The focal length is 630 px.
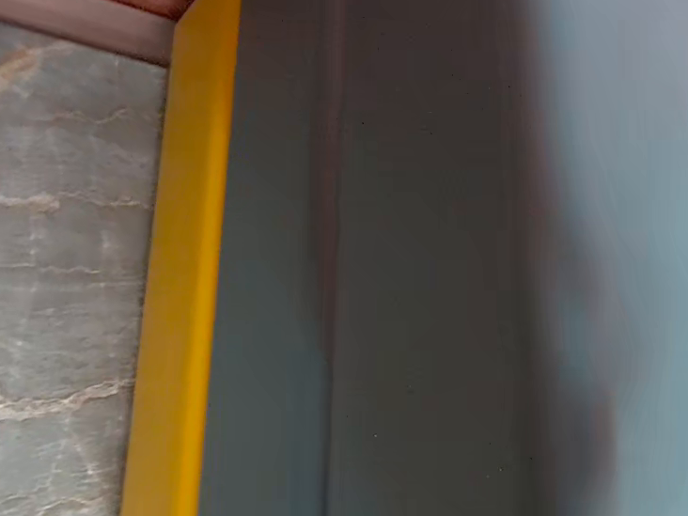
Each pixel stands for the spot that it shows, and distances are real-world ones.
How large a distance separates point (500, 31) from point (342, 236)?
0.063 metres

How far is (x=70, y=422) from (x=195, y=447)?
7.8cm

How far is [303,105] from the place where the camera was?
186mm

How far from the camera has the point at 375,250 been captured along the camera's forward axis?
0.475ft

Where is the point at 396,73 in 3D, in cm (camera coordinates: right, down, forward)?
(1.3, -4.0, 14.6)

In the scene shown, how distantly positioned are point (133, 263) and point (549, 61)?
0.738 ft

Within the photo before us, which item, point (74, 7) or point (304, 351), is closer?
point (304, 351)

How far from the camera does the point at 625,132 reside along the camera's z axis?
118 mm

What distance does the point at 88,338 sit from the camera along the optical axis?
11.19 inches

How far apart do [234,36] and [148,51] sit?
0.311ft

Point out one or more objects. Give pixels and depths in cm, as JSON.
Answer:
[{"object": "yellow strip", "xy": [181, 262], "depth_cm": 25.1}]

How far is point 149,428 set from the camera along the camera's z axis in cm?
25.7

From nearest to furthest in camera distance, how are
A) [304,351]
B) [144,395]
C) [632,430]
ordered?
[632,430]
[304,351]
[144,395]

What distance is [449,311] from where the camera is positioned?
0.119m

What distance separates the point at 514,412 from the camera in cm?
10.1

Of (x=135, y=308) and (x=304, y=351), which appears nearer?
(x=304, y=351)

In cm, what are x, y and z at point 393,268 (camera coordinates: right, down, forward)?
(1.1, 0.2, 13.7)

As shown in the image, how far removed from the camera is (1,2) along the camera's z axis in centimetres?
30.3
